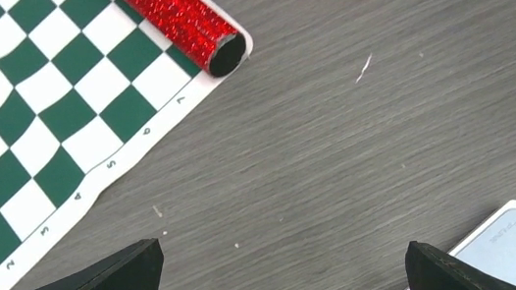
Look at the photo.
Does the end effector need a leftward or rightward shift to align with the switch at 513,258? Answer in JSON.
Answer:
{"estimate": "right"}
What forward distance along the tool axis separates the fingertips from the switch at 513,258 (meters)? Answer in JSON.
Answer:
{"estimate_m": 0.051}
